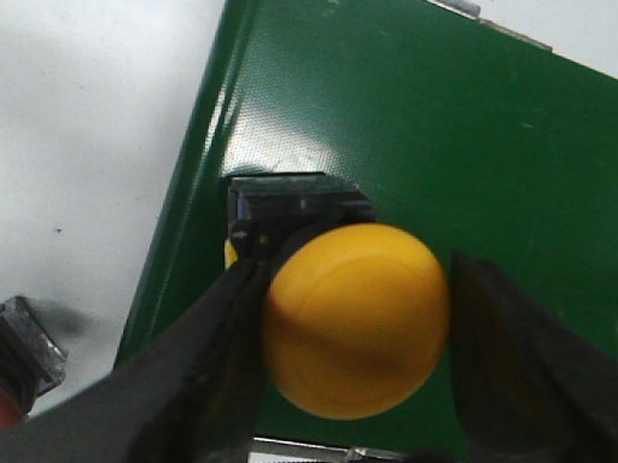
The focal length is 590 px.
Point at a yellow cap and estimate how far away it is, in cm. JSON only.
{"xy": [357, 311], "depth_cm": 11.3}
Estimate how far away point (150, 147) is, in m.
0.24
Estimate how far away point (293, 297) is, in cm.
11.2
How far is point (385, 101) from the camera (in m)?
0.19
